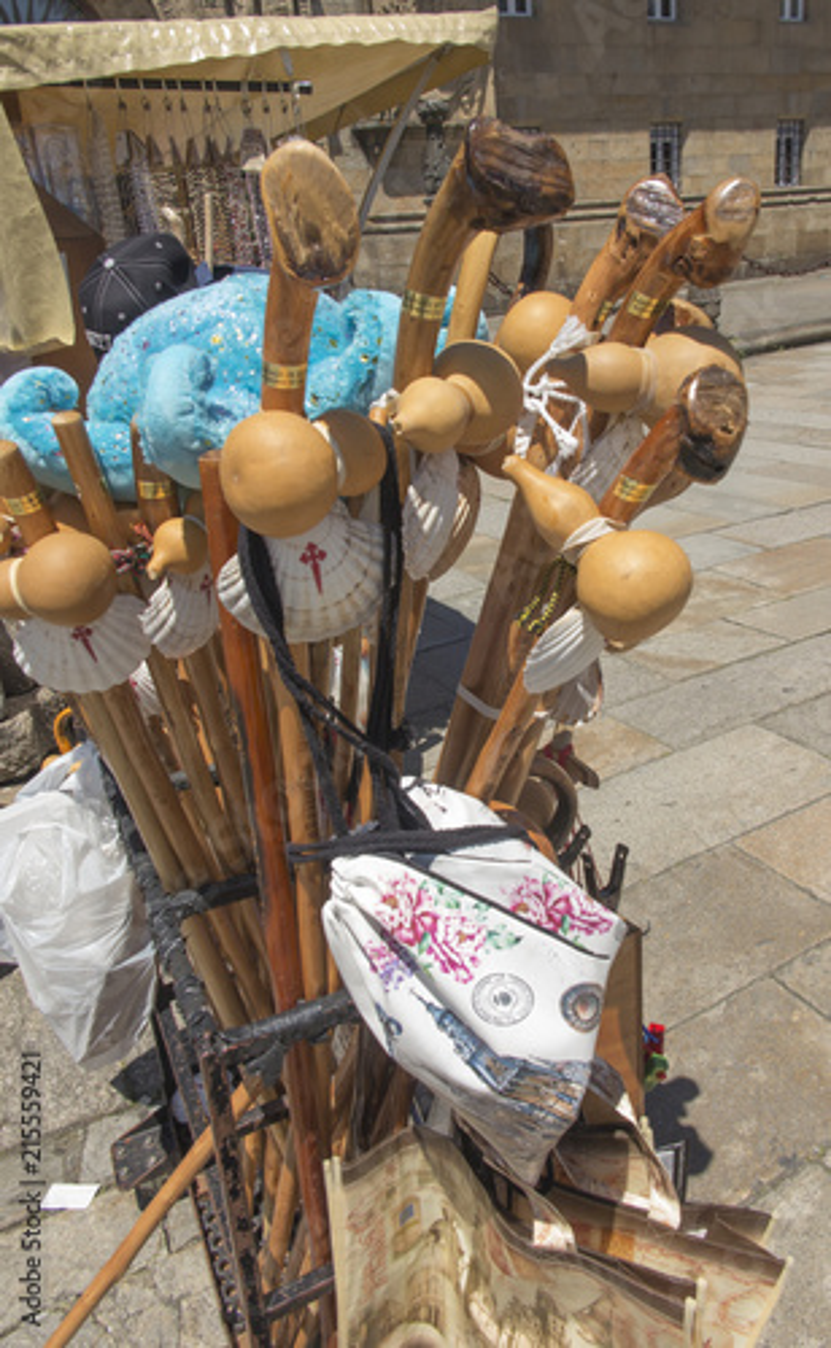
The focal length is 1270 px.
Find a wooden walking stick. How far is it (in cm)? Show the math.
Position in the image: (273, 866)
Edges: (209, 454), (322, 1263)
Size in the image = √((322 − 209)² + (1263 − 454)²) = 817 px
Physical size ≈ 62.3 cm
Depth = focal length × physical size / size in the image = 1270 × 62.3 / 817 = 96.8 cm
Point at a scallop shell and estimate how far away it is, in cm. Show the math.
Position in the image: (317, 578)
Edges: (227, 610), (381, 554)
Size in the image = √((381 − 227)² + (610 − 554)²) = 164 px
Physical size ≈ 11.0 cm
Depth = focal length × physical size / size in the image = 1270 × 11.0 / 164 = 85.2 cm
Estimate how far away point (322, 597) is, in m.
0.850
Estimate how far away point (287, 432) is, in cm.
76.5
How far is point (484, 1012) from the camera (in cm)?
83.1
